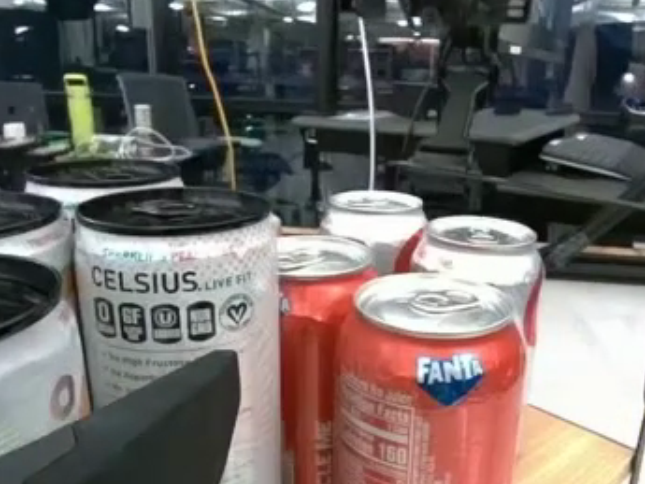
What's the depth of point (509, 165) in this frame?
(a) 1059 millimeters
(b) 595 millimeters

(a)

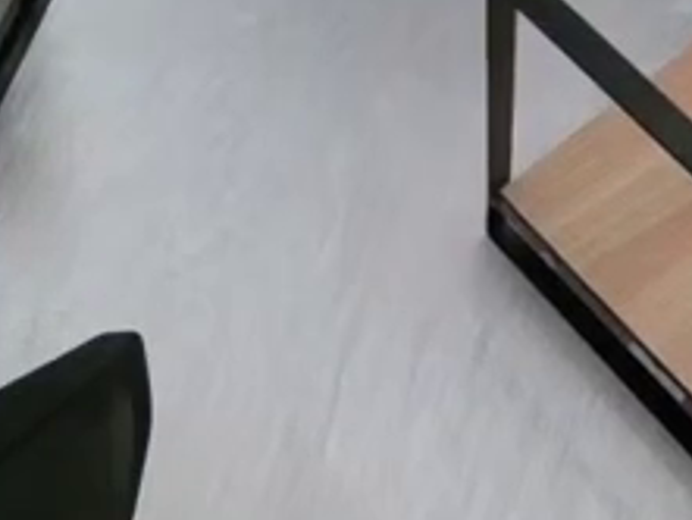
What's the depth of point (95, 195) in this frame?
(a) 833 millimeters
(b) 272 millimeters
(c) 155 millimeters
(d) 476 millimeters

(d)

